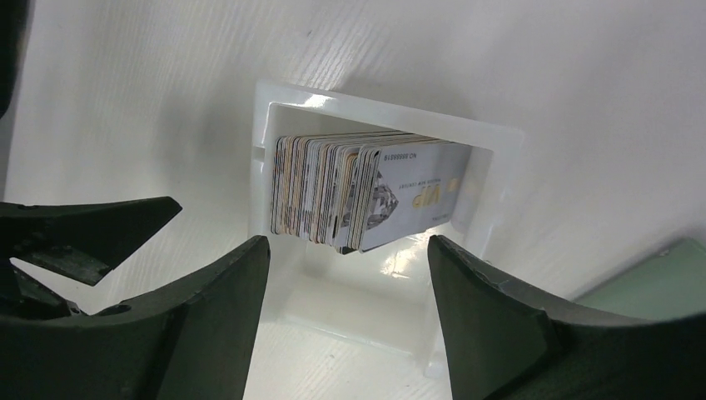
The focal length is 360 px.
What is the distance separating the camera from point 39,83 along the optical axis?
28.9 centimetres

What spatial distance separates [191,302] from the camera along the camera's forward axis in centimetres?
7.9

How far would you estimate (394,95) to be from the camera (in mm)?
227

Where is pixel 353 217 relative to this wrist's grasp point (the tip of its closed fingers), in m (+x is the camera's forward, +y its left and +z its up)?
(0.028, -0.003, 0.009)

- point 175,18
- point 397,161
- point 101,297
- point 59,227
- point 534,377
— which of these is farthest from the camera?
point 101,297

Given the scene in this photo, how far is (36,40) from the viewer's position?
0.275 m

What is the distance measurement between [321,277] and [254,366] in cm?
13.4

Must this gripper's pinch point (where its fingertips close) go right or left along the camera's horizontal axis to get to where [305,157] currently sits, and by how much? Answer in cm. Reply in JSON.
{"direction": "left", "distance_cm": 2.0}

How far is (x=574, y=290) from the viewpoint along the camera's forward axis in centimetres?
24.4

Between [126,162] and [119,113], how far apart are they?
0.130ft

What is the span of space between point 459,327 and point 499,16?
17.5 cm

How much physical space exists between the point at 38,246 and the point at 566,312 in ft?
0.857

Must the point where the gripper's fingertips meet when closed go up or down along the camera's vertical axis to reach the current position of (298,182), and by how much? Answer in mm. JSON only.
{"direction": "up", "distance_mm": 26}

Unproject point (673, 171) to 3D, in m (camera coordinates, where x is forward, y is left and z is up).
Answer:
(0.205, -0.185, 0.017)

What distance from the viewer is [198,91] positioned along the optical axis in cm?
25.9

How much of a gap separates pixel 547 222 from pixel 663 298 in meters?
0.078

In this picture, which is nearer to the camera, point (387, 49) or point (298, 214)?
point (298, 214)

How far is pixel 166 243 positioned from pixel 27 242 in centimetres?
11.9

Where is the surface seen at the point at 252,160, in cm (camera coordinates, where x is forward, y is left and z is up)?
(17.9, 4.9, 2.0)

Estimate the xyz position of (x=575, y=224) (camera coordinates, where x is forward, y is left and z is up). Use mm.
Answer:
(229, -144, -15)

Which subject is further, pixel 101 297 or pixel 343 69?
pixel 101 297

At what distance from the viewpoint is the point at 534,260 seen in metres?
0.244

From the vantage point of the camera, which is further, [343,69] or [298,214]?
[343,69]

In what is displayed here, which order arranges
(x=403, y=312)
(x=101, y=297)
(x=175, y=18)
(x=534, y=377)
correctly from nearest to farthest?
(x=534, y=377) < (x=175, y=18) < (x=403, y=312) < (x=101, y=297)

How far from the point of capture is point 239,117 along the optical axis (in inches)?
10.17

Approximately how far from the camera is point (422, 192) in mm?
198

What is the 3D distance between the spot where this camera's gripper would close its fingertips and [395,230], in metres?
0.049
